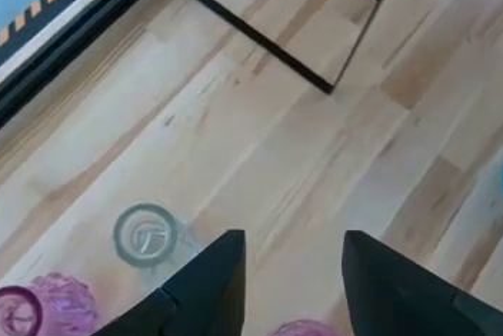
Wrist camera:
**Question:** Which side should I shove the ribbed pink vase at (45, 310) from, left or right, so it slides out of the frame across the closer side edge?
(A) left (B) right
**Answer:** (B) right

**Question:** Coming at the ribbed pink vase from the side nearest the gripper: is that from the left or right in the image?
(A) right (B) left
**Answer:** (A) right

